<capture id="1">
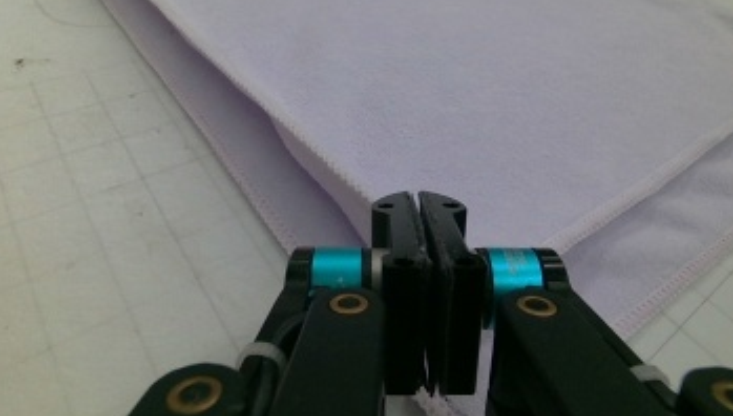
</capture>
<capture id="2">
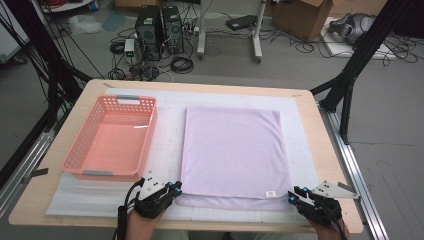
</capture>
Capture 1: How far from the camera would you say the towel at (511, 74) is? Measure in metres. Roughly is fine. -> From the lens, the towel at (511, 74) is about 0.23 meters away.
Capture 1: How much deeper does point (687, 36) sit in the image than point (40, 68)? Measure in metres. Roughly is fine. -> Subtracting the depth of point (40, 68) from that of point (687, 36) gives 0.09 meters.
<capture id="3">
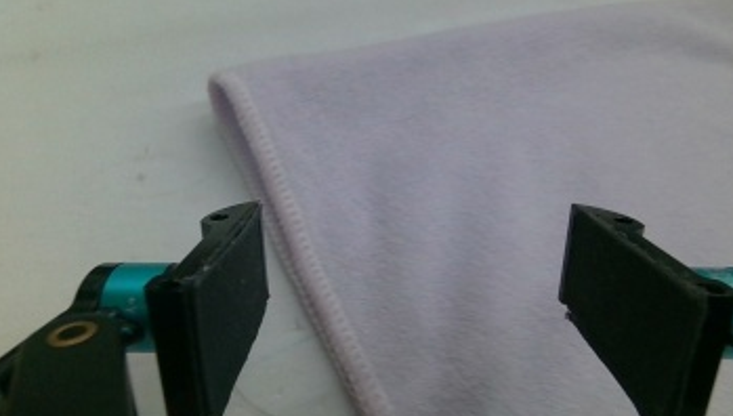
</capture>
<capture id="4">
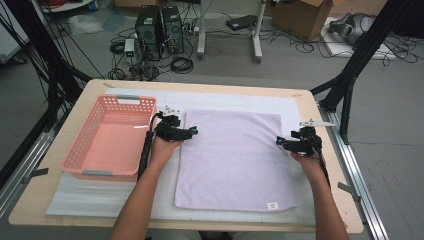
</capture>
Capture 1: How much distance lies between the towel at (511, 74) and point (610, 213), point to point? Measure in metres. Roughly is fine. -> As the crow flies, the towel at (511, 74) to point (610, 213) is 0.09 meters.
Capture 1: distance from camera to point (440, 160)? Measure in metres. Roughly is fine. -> The range from the camera to point (440, 160) is 0.18 meters.
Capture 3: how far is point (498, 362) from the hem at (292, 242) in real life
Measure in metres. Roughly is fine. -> In the real scene, the hem at (292, 242) and point (498, 362) are separated by 0.07 meters, point to point.
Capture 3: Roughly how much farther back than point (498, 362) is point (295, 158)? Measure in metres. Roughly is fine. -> The additional distance from the camera to point (295, 158), beyond point (498, 362), is 0.03 meters.
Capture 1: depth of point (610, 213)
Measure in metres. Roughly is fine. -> From the lens, point (610, 213) is about 0.17 meters away.
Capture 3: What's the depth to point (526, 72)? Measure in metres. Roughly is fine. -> The camera's distance to point (526, 72) comes out to 0.23 meters.
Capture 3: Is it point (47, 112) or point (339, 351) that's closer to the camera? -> Looking at point (47, 112) and point (339, 351), what sits nearer the lens is point (339, 351).
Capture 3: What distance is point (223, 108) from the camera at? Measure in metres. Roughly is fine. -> From where the picture was taken, point (223, 108) is about 0.17 meters away.
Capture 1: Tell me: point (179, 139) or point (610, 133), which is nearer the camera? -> For point (179, 139) versus point (610, 133), closer to the camera is point (179, 139).
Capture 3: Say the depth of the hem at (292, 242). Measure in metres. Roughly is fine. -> The hem at (292, 242) lies at roughly 0.14 meters from the camera.
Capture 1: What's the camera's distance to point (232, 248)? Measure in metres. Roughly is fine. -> The z-distance from the camera to point (232, 248) is 0.14 meters.
